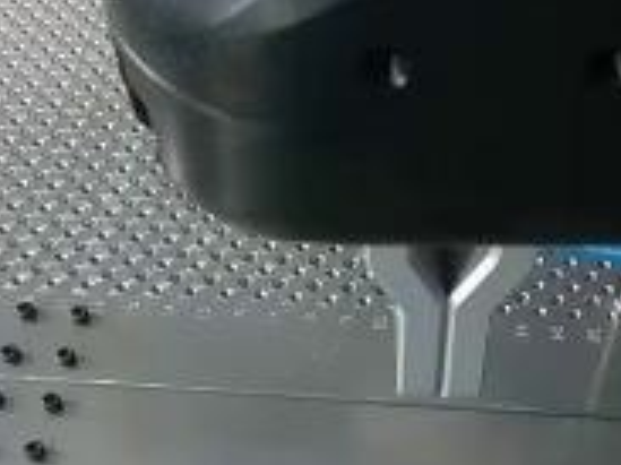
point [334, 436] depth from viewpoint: 52 cm
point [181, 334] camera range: 57 cm
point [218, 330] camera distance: 57 cm
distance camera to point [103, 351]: 56 cm
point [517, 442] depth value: 51 cm
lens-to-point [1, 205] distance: 65 cm
